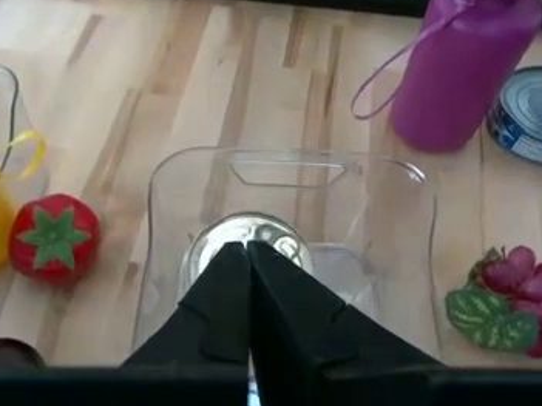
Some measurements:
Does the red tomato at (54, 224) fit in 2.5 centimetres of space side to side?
nope
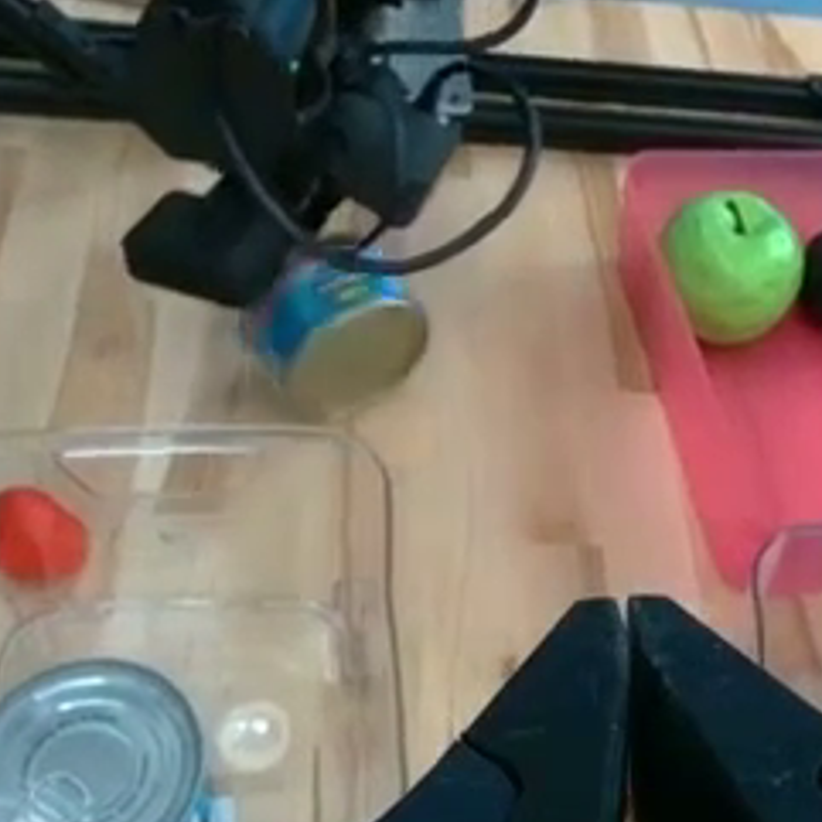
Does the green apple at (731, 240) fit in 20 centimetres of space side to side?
yep
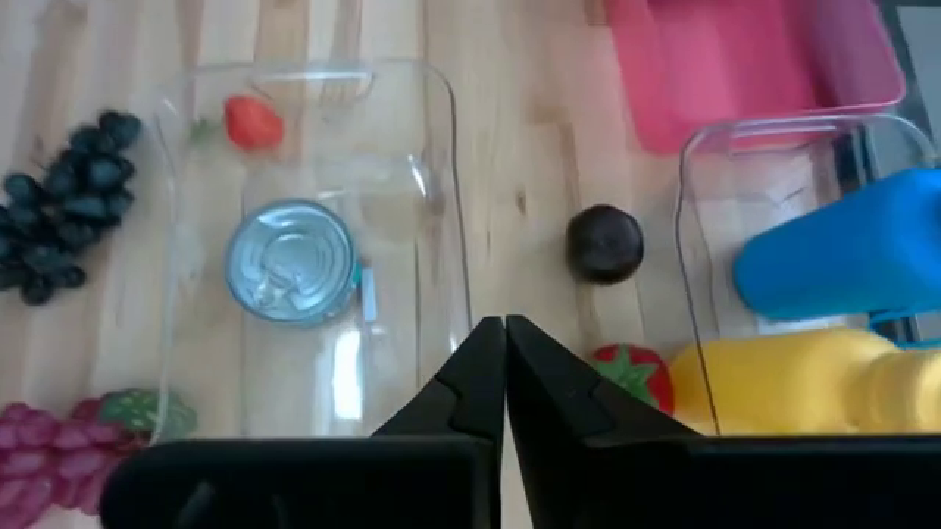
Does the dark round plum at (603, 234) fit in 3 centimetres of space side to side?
nope
